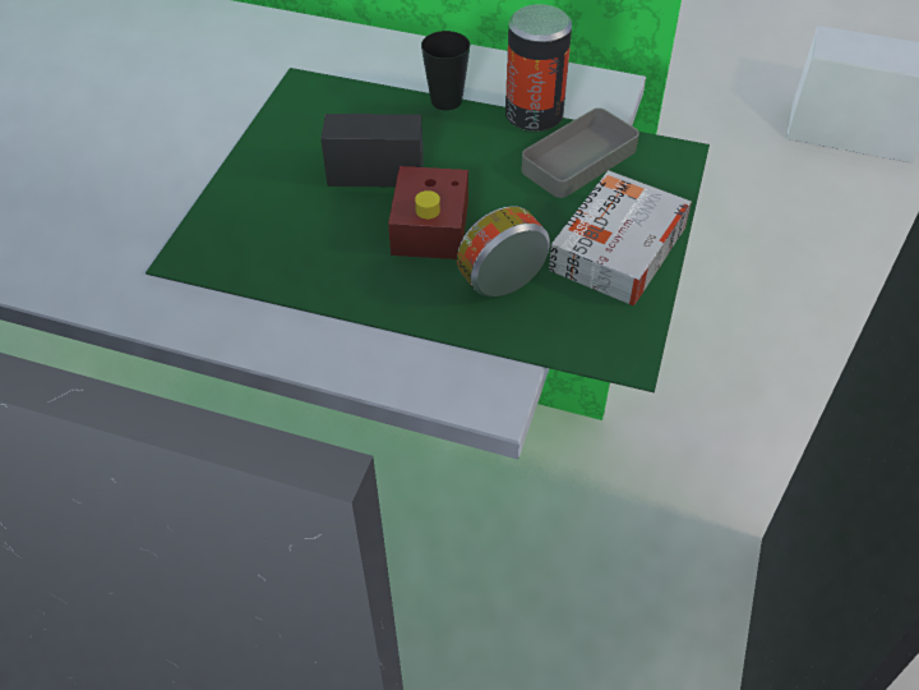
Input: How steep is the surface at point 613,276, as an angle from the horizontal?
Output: 89 deg.
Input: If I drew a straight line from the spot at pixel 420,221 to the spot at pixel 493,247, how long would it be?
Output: 10.0 cm.
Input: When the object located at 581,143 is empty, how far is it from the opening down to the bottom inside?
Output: 2.1 cm.
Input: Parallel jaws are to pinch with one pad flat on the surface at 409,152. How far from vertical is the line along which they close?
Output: 90 deg.
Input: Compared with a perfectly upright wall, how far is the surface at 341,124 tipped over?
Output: 90 deg.
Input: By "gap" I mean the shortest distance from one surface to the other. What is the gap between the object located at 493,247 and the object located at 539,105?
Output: 19.4 cm.
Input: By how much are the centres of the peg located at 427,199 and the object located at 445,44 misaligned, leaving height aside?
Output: 23.3 cm.
